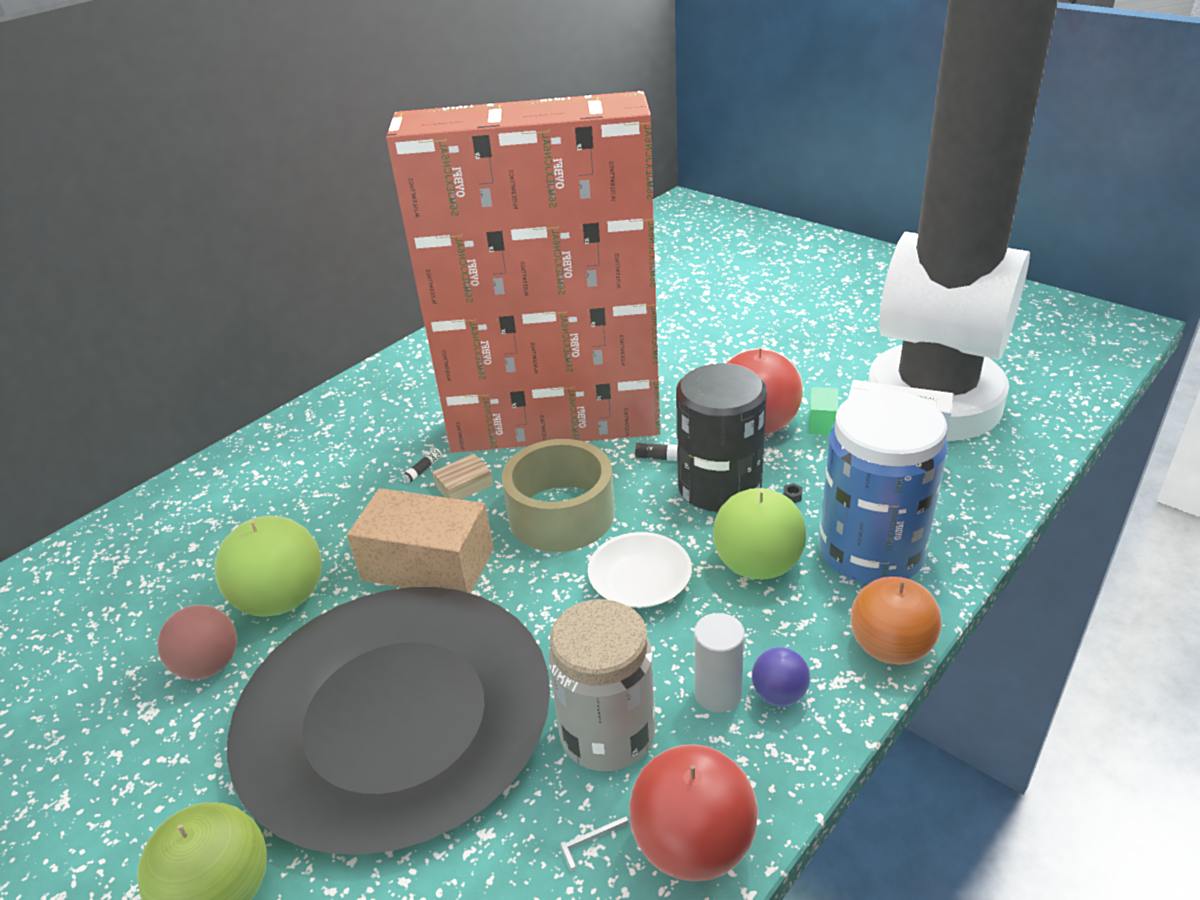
The 3D distance between the plate near (388, 720) and the block near (823, 410) comes to 0.472 metres.
The plate near (388, 720) has a depth from the camera of 0.666 metres.
Of the cylinder near (718, 662) and the bowl near (639, 569), the one farther from the camera is the bowl.
The 3D distance between the spot at pixel (602, 471) and the spot at pixel (603, 227) comes to 0.201 metres.
